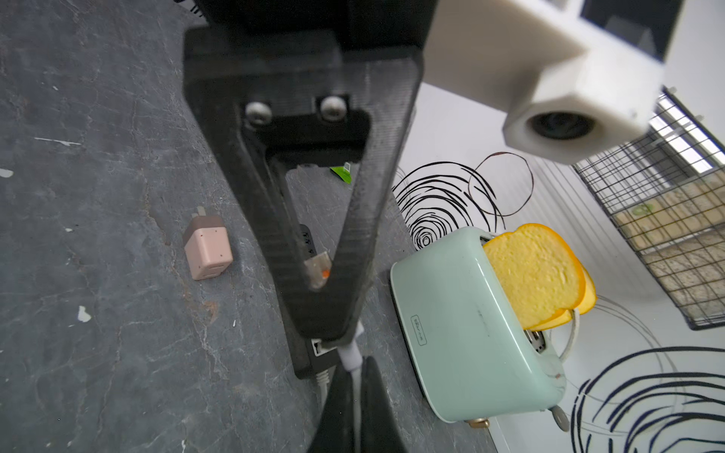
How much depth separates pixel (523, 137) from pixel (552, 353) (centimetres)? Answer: 23.7
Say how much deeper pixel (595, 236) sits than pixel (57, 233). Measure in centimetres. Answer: 21.2
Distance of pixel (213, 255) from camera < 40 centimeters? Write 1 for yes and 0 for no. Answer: 1
